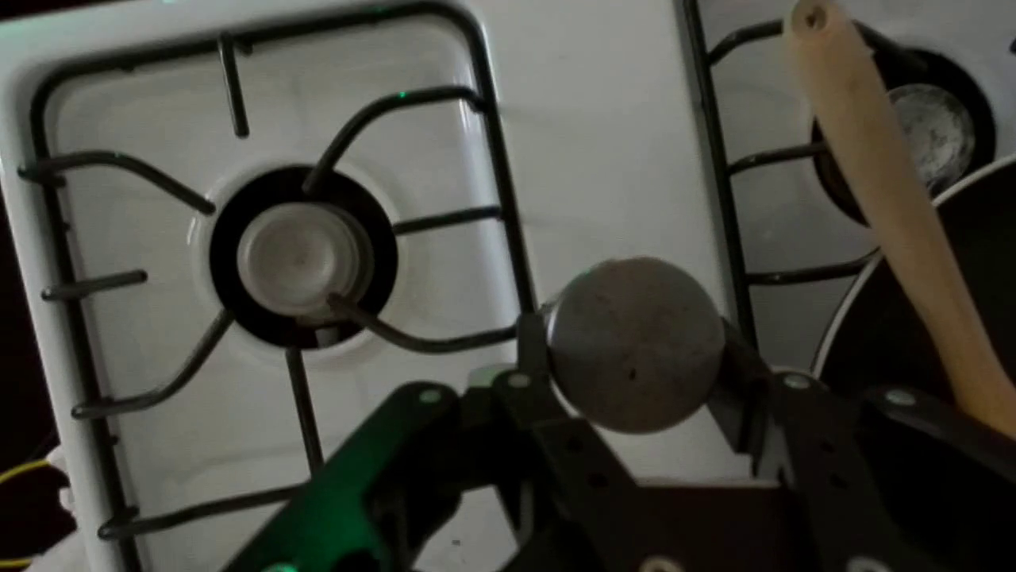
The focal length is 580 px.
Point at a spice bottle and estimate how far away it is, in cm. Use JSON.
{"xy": [636, 342], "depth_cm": 14.0}
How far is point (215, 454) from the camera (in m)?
0.323
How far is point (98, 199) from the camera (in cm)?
30.8
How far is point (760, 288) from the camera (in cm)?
31.3
